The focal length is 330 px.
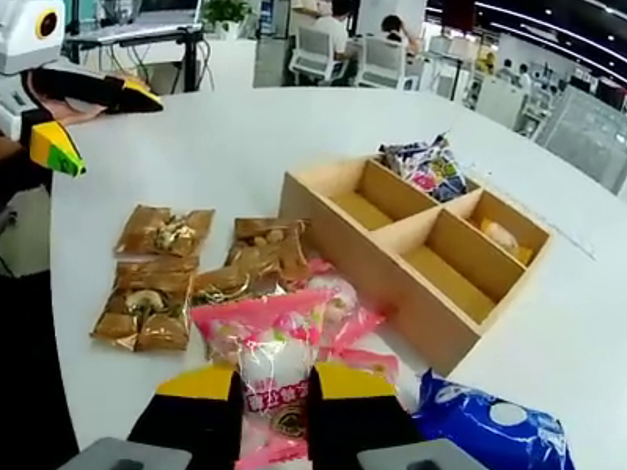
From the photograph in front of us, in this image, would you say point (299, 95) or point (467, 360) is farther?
point (299, 95)

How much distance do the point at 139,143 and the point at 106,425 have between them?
1.207ft

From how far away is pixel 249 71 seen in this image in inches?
76.49

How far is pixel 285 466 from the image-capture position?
13.6 centimetres

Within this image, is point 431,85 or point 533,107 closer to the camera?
point 431,85

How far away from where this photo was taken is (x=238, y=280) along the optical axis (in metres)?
0.213

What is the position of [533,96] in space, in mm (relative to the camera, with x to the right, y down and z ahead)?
(3652, -2120, 4150)

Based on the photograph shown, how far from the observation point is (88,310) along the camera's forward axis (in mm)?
179

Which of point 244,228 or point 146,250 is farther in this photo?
point 244,228

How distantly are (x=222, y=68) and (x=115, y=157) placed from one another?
178.2cm

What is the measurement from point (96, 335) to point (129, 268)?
0.061 m

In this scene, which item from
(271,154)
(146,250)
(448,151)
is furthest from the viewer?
(271,154)

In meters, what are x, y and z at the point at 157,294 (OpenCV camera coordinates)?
(-0.097, 0.039, 0.190)

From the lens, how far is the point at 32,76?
0.651 ft

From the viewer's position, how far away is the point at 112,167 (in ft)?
1.082

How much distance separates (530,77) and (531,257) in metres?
5.677

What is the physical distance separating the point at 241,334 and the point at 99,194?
0.271 m

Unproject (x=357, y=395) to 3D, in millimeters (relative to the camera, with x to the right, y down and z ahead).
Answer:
(14, 48, 90)

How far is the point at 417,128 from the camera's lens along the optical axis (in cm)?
64.1

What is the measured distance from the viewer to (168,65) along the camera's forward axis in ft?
5.383

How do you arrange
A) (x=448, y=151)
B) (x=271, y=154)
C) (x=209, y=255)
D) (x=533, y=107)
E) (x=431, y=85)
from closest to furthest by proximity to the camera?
(x=209, y=255) < (x=448, y=151) < (x=271, y=154) < (x=431, y=85) < (x=533, y=107)

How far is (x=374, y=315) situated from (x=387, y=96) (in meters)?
0.800

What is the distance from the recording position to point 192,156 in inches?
14.95
